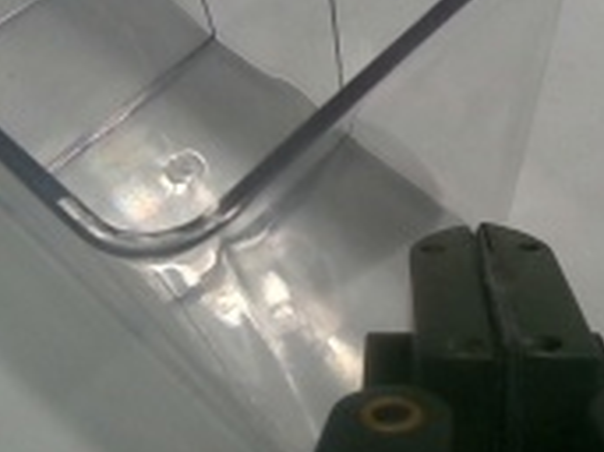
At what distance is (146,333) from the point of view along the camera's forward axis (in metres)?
0.148

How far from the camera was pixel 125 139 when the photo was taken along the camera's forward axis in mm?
173

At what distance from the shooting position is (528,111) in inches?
6.53

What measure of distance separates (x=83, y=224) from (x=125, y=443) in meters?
0.047

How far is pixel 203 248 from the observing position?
0.503ft

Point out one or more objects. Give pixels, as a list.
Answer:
- clear box [188, 90]

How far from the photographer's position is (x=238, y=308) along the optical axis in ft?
0.471

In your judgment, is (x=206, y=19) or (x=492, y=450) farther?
(x=206, y=19)

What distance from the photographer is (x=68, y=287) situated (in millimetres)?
157

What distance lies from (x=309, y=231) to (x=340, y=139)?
24 millimetres

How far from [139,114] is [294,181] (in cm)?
3.9

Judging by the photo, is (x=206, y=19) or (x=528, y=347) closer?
(x=528, y=347)

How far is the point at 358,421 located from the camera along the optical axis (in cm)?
7.0

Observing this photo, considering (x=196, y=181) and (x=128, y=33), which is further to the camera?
(x=128, y=33)

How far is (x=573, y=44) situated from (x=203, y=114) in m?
0.086

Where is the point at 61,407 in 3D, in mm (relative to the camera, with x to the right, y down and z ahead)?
(-43, 33, 145)

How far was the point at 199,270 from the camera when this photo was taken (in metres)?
0.151

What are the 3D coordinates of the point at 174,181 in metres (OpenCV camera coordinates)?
(-0.026, -0.009, 0.166)
